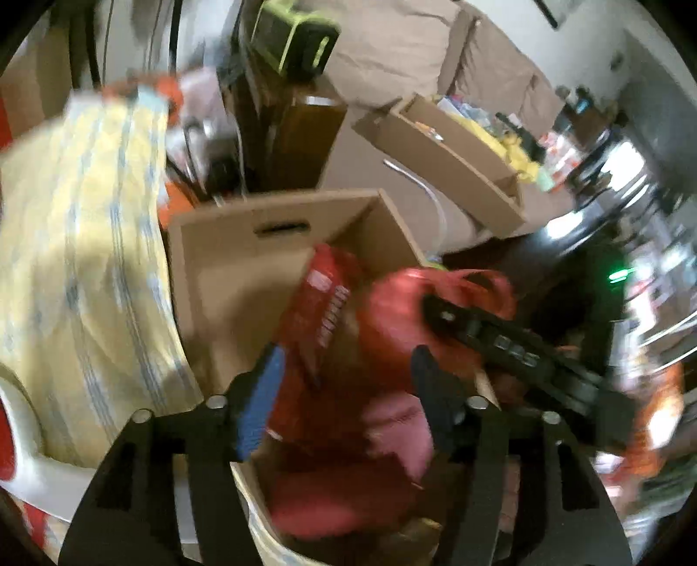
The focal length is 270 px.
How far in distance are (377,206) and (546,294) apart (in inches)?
58.45

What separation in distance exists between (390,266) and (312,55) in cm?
26.6

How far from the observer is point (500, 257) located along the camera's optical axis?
1177 mm

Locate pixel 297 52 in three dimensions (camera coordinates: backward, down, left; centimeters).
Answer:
(-22.7, -26.5, 5.6)

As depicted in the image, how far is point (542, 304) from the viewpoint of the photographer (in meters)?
1.19

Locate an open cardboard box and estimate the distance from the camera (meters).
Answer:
(227, 244), 0.267 meters

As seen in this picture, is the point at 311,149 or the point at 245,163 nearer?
the point at 311,149

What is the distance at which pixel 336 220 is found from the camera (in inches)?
12.17

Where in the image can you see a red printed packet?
(323, 305)

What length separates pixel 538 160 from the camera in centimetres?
80.1

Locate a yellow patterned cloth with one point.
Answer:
(79, 261)

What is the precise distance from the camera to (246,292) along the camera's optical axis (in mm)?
291

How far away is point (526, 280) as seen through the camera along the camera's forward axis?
3.978 ft

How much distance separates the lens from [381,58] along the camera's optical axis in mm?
486

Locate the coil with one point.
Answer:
(401, 314)

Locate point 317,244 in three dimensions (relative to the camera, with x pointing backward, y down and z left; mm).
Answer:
(-334, -45, 34)

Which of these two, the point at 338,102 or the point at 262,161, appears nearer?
the point at 338,102

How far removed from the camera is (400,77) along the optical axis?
54.3 cm

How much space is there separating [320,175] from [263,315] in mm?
177

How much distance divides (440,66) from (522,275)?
109.6cm

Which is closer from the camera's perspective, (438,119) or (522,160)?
(438,119)
